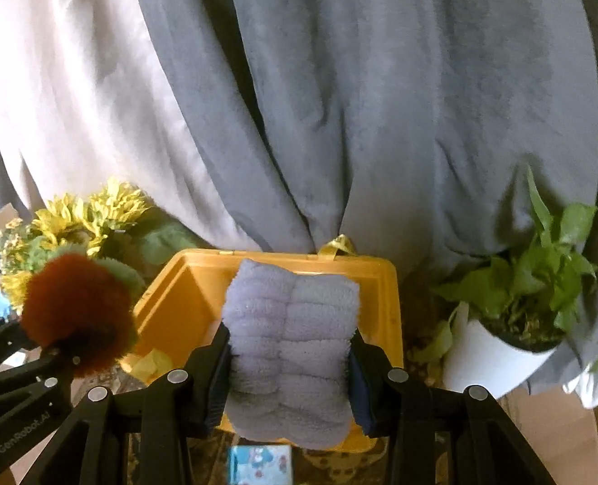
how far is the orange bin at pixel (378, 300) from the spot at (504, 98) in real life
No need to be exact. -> Approximately 26 cm.
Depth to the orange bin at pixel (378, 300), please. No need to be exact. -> Approximately 29 cm.
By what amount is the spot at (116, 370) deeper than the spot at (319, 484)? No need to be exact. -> Approximately 13 cm.
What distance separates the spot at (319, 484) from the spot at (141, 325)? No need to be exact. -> Approximately 28 cm.
